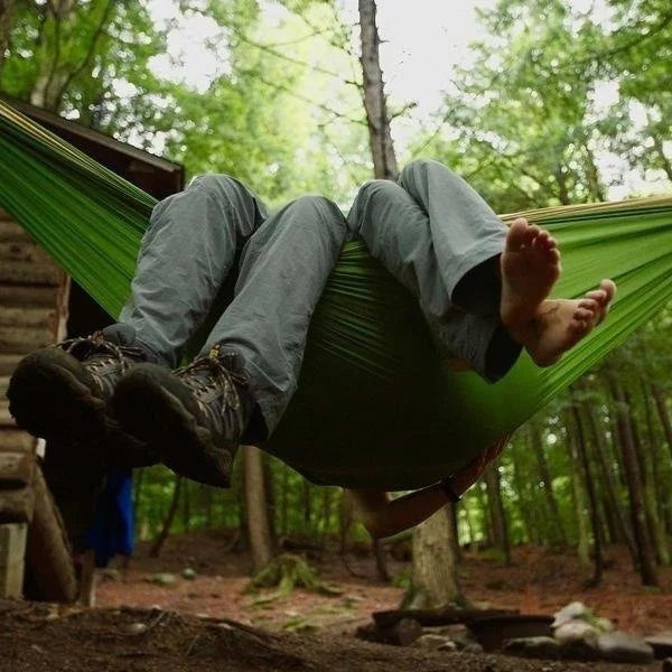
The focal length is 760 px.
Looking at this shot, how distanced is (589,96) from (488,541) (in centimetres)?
803

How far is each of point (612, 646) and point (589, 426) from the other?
18.3 ft

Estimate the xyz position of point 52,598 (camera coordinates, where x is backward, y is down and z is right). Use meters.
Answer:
(-3.82, 1.32, -1.43)

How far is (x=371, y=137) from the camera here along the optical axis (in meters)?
4.44

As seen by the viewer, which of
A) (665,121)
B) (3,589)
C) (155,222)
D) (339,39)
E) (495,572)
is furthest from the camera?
(495,572)

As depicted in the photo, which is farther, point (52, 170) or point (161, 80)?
point (161, 80)

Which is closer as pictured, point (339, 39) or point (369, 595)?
point (339, 39)

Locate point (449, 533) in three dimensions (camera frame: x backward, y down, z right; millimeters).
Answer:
(-4594, 1195, 687)

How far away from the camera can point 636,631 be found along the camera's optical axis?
4.87 m

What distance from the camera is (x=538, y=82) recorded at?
584cm

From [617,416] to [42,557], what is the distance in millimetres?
5210

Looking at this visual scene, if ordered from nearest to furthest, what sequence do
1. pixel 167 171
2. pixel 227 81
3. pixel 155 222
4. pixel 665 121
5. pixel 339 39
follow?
pixel 155 222
pixel 167 171
pixel 339 39
pixel 665 121
pixel 227 81

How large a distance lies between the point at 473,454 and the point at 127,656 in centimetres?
134

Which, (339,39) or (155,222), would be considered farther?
(339,39)

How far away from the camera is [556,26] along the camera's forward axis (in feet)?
19.0

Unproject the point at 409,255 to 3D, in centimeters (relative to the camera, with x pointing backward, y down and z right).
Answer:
(-120, -13, 12)

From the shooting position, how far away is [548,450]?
11.5 meters

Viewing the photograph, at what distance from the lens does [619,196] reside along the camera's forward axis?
6.45m

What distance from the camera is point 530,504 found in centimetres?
1284

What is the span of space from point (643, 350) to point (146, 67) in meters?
4.71

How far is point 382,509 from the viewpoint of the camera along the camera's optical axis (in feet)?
5.50

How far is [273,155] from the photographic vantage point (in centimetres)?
738

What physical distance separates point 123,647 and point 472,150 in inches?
188
